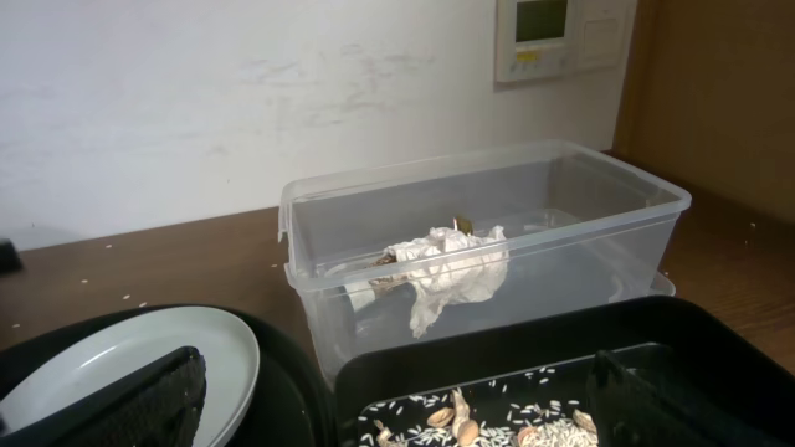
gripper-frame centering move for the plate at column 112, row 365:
Left by 23.7 cm; down by 17.7 cm.
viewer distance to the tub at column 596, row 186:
42.5 cm.
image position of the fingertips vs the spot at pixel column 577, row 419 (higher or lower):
Higher.
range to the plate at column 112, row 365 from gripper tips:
34.7 cm.
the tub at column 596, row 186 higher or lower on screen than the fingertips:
Higher.
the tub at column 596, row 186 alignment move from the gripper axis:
Right by 21.2 cm; down by 7.1 cm.
